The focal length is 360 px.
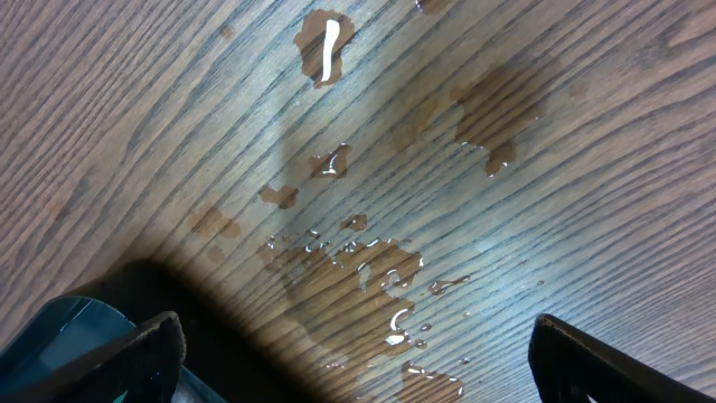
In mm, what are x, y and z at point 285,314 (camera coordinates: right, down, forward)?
(-39, 64, 203)

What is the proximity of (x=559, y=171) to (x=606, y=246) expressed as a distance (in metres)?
0.05

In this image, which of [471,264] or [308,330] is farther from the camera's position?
[308,330]

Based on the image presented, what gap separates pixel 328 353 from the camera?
21.1cm

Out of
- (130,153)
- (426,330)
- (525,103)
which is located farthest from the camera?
(426,330)

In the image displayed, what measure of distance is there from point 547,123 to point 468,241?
6.4cm

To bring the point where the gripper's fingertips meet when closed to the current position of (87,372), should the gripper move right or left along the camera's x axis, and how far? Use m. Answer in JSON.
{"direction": "left", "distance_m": 0.047}

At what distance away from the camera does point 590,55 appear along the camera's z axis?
14.7cm

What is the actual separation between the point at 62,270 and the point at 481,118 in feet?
0.78

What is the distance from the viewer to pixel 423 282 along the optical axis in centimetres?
18.9

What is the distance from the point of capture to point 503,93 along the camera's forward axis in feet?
0.51

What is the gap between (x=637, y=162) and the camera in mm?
160

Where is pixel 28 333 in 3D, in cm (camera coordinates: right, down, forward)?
(-15.3, 6.2, 16.9)

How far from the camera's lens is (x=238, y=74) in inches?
6.28

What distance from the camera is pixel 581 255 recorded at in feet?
0.58

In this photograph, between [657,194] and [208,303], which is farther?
[208,303]

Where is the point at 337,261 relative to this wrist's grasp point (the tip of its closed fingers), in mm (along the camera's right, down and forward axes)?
(-9, -3, 94)

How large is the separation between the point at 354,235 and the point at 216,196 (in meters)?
0.07

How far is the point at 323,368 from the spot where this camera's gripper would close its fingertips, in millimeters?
138

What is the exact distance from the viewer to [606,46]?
145mm

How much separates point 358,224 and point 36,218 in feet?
0.57

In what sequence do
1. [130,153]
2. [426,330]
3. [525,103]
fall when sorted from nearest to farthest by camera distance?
[525,103]
[130,153]
[426,330]

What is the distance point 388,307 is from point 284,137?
0.343ft

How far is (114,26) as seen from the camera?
156 mm

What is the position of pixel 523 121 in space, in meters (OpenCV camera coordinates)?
(0.073, -0.034, 0.157)

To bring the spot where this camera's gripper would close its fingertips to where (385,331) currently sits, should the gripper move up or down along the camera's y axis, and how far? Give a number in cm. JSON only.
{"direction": "down", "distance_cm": 3.9}
